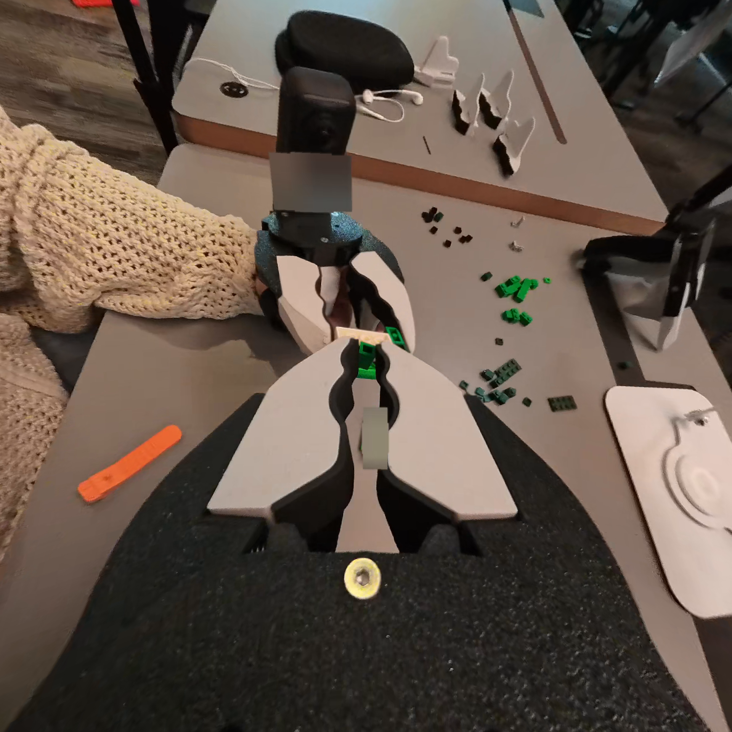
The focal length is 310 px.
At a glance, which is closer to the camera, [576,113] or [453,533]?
[453,533]

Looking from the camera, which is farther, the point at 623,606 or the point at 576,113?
the point at 576,113

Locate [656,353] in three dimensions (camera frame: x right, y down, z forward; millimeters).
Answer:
(395, -16, 417)

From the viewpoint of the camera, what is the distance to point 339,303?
0.257m

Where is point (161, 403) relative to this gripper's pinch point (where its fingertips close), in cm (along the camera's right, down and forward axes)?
(-17.7, 4.2, 12.3)

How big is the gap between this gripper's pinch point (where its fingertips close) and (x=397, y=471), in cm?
8.0

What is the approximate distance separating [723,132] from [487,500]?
4.399 metres

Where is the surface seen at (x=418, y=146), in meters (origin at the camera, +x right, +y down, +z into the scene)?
(0.075, -0.313, 0.439)

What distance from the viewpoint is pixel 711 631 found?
0.938ft

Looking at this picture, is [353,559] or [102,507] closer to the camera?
[353,559]

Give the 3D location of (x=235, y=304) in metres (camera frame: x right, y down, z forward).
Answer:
(-0.126, -0.059, 0.295)

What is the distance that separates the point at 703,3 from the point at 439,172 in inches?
140.04

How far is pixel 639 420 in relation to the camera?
361mm

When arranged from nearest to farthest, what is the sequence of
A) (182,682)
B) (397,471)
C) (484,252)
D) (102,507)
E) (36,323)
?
1. (182,682)
2. (397,471)
3. (102,507)
4. (36,323)
5. (484,252)

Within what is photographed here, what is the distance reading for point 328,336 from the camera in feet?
0.563

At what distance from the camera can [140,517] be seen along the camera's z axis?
0.062m

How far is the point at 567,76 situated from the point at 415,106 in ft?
1.451

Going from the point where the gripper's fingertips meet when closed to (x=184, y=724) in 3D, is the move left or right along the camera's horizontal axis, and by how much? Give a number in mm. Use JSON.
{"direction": "left", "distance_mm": 22}

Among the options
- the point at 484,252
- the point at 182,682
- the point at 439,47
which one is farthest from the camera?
the point at 439,47

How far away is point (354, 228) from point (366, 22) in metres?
0.471

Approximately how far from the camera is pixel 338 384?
98mm

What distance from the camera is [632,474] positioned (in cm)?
33.1

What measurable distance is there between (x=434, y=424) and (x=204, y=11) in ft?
3.412

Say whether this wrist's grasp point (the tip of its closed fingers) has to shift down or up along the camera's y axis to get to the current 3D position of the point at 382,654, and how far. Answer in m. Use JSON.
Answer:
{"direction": "down", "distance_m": 0.049}

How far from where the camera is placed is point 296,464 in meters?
0.072

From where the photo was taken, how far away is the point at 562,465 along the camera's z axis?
322 millimetres

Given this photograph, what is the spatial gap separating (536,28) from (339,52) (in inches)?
25.27
